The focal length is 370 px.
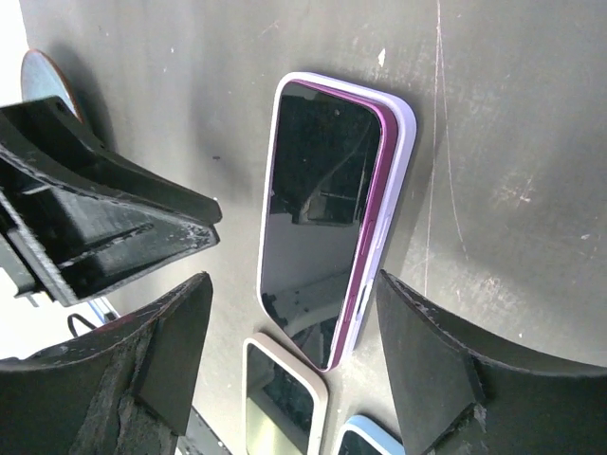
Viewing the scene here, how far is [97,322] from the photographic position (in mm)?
572

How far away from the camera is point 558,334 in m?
0.14

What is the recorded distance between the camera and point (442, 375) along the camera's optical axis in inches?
3.15

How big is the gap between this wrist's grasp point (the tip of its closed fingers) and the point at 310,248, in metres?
0.05

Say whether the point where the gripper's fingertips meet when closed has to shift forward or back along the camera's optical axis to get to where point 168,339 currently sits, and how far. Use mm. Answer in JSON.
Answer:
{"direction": "back", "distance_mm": 49}

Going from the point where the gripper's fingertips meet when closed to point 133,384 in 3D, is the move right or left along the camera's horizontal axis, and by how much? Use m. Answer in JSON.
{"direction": "left", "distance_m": 0.033}

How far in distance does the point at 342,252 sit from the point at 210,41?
15.5 centimetres

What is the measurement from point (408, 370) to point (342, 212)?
84 millimetres

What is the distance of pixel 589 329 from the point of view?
13.1cm

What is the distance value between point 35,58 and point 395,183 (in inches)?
16.63

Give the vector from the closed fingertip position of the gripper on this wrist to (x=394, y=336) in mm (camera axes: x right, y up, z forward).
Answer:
(33, -14, -28)

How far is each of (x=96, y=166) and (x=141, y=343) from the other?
17.2 centimetres

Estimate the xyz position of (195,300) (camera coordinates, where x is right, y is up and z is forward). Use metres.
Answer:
(-0.036, -0.023, 0.125)

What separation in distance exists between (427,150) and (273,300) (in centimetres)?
13.3

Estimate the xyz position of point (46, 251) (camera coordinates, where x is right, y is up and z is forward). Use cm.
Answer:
(-12.5, -1.0, 18.0)

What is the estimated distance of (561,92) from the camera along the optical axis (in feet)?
0.39

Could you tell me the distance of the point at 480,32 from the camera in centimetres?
12.8

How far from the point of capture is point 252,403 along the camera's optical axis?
300 millimetres

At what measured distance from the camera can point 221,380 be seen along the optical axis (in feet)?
1.17

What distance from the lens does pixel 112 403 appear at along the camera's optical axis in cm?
7.1

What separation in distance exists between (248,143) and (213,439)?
0.35 meters

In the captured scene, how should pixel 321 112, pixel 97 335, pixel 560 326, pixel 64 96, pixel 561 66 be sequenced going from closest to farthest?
pixel 97 335 < pixel 561 66 < pixel 560 326 < pixel 321 112 < pixel 64 96

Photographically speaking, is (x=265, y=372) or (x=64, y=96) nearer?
(x=265, y=372)

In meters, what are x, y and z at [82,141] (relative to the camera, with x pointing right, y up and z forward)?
(-0.128, 0.052, 0.214)

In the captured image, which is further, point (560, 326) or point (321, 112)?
point (321, 112)

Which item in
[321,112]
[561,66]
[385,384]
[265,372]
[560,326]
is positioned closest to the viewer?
[561,66]

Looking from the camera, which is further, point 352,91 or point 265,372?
point 265,372
